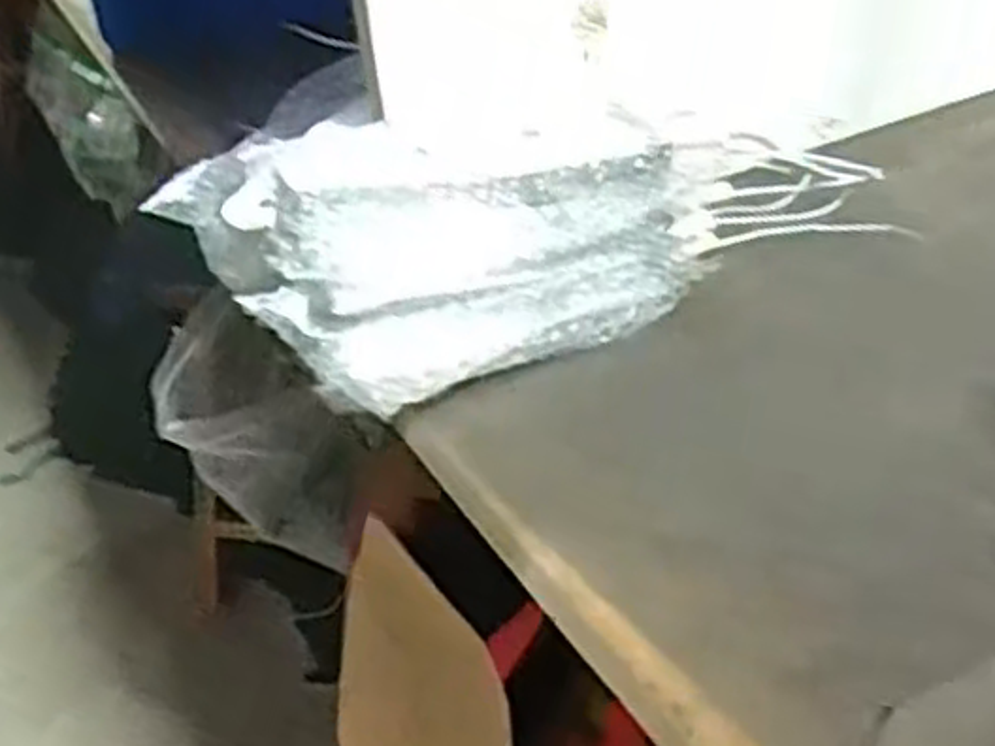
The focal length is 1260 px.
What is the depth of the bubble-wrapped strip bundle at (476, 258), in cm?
48.6
